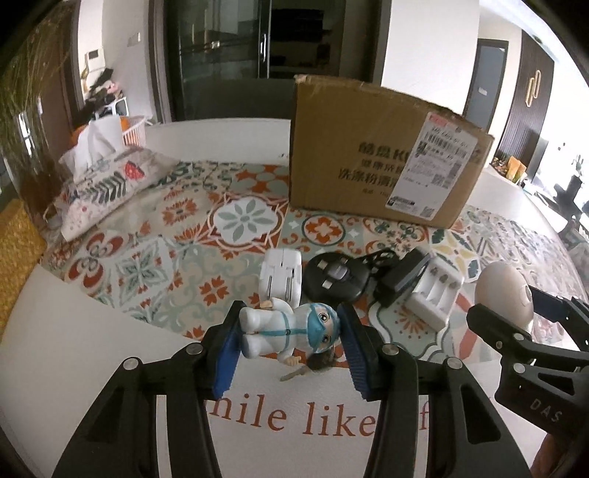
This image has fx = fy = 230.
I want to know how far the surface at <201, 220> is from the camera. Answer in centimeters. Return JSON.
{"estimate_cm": 25.8}
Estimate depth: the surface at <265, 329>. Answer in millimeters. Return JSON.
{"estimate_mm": 97}
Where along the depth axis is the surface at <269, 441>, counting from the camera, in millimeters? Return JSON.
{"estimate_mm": 117}
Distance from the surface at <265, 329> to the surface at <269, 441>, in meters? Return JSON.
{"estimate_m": 0.101}
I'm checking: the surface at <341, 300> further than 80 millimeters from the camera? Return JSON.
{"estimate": true}
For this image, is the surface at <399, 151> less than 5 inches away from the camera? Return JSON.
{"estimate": false}
